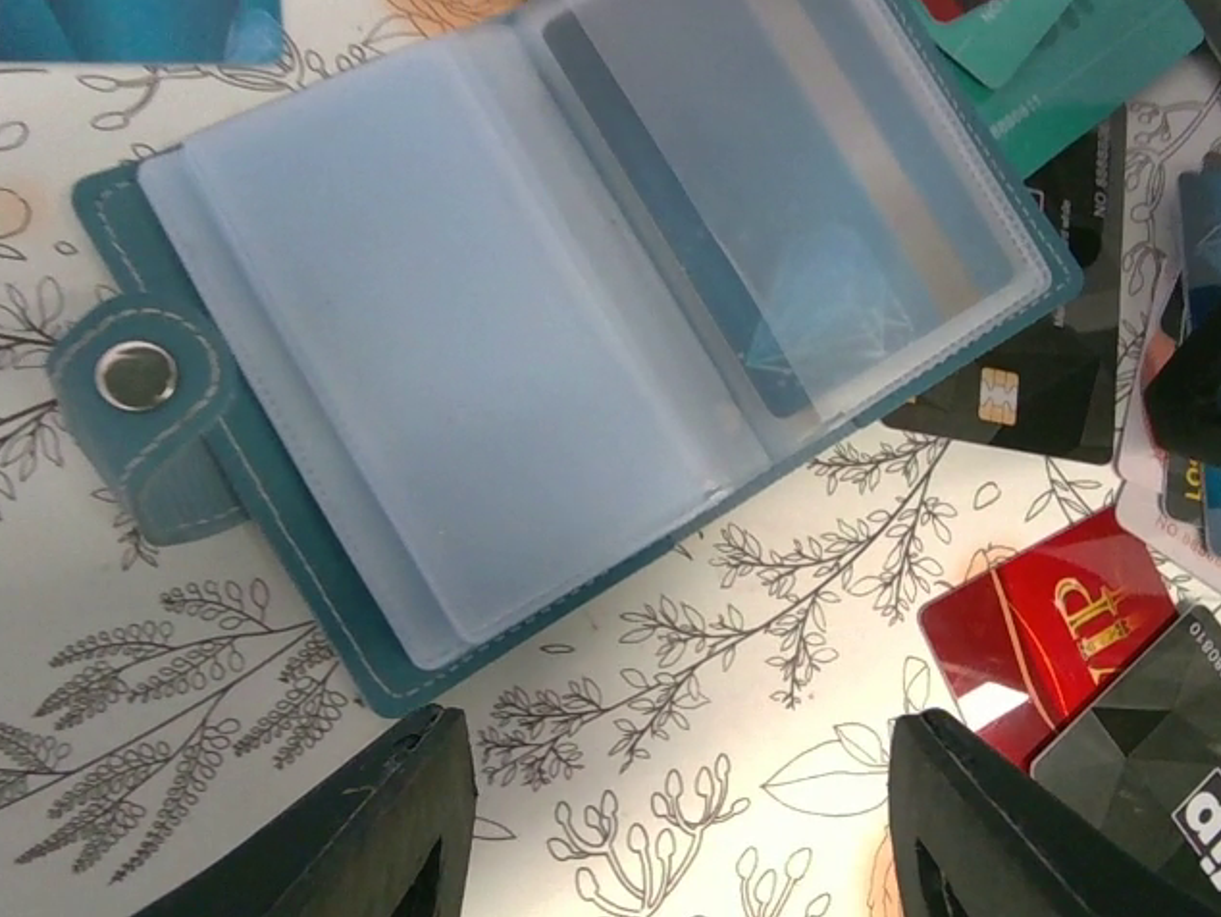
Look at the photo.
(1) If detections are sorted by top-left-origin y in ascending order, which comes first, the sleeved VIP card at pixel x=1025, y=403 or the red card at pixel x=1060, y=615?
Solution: The sleeved VIP card
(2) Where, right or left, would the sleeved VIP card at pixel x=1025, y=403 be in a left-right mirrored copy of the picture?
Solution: Left
